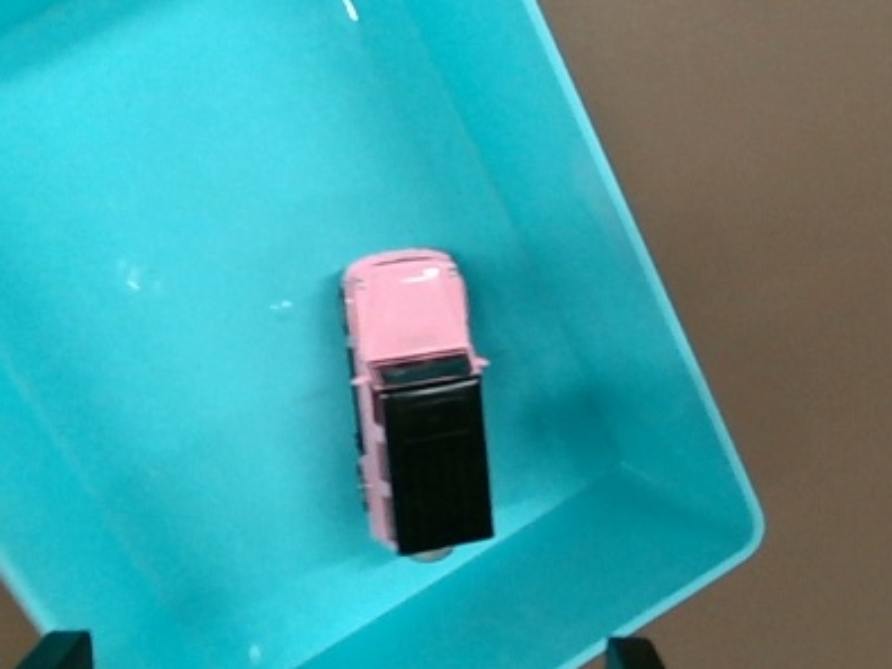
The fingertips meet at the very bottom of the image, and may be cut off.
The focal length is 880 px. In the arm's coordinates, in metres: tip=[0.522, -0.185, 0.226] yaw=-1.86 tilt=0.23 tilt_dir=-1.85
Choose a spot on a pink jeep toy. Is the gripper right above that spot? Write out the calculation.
Pink jeep toy: pixel (417, 368)
Spot straight below the gripper: (266, 417)
Gap right in the image ≈ 0.061 m
Gap up in the image ≈ 0.024 m
Image right, in the arm's axes = (cos(yaw), sin(yaw)) = (cos(-1.86), sin(-1.86)) = (-0.285, -0.958)
Image up, in the arm's axes = (-sin(yaw), cos(yaw)) = (0.958, -0.285)
Move = gap right * image right + gap up * image up = 0.061 * (-0.285, -0.958) + 0.024 * (0.958, -0.285) = (0.006, -0.065) m
New position = tip + move = (0.522, -0.185) + (0.006, -0.065) = (0.528, -0.250) m
Length of the move = sqrt(0.006^2 + (-0.065)^2) = 0.065 m
Lined up (within 0.02 m)? 0.065 >= 0.02, so no
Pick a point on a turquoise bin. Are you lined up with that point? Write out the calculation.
Turquoise bin: pixel (66, 143)
Spot straight below the gripper: (266, 417)
Gap right in the image ≈ -0.077 m
Gap up in the image ≈ 0.119 m
Image right, in the arm's axes = (cos(yaw), sin(yaw)) = (cos(-1.86), sin(-1.86)) = (-0.285, -0.958)
Image up, in the arm's axes = (-sin(yaw), cos(yaw)) = (0.958, -0.285)
Move = gap right * image right + gap up * image up = -0.077 * (-0.285, -0.958) + 0.119 * (0.958, -0.285) = (0.136, 0.040) m
New position = tip + move = (0.522, -0.185) + (0.136, 0.040) = (0.658, -0.145) m
Length of the move = sqrt(0.136^2 + 0.040^2) = 0.142 m
Lined up (within 0.02 m)? 0.142 >= 0.02, so no
